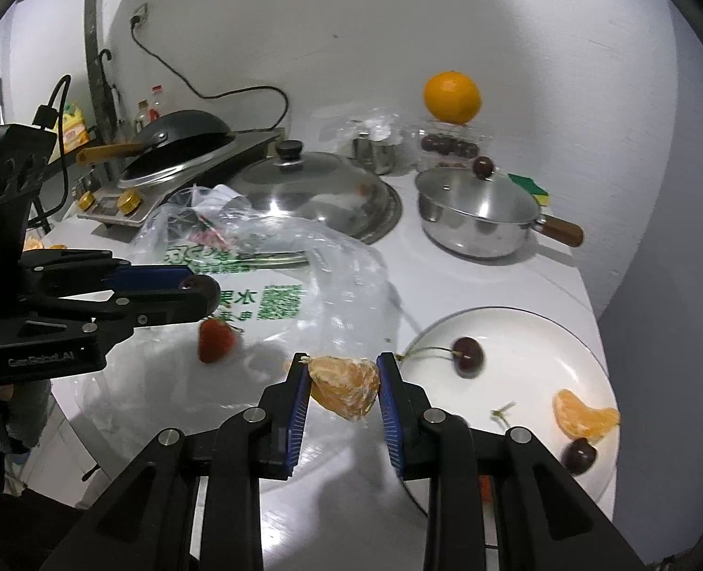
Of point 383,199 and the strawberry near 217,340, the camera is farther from point 383,199.
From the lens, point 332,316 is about 20.1cm away.
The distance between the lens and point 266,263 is 31.5cm.
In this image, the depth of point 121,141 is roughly 77.7cm.
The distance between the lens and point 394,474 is 15.8cm.
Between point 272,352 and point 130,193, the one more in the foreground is point 272,352.
